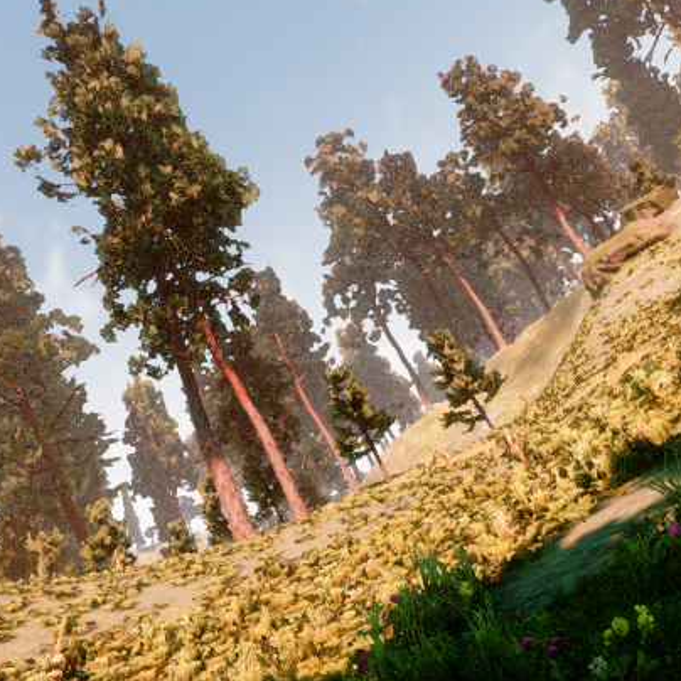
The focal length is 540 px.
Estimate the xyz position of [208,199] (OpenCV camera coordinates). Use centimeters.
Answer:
(-869, -901, 3438)

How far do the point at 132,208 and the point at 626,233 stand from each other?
32.3m

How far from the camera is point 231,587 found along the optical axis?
1220cm

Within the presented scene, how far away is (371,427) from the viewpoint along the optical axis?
85.7 feet

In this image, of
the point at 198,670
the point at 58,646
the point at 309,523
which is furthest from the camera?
the point at 309,523

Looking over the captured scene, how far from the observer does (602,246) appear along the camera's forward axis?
128 ft

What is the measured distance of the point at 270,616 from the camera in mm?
9637

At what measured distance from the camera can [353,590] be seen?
350 inches

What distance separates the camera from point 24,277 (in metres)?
65.5

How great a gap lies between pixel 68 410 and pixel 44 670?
65137mm

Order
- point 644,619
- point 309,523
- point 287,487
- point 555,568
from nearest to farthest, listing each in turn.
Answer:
point 644,619 < point 555,568 < point 309,523 < point 287,487

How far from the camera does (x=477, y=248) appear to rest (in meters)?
75.8

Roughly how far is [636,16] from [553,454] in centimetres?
8823

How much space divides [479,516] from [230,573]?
6878 mm

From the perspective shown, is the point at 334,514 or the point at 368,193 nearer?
the point at 334,514

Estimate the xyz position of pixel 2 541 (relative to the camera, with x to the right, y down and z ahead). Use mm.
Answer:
(-35914, 21371, 52913)

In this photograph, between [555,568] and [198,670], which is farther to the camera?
[198,670]

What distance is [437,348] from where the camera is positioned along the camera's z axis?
1494 inches

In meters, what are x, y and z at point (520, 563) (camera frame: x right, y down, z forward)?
(1.50, 1.92, 4.72)

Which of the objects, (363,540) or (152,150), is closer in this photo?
(363,540)

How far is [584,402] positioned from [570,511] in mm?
14672

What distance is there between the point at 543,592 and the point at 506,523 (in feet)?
10.6

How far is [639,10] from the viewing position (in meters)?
78.4
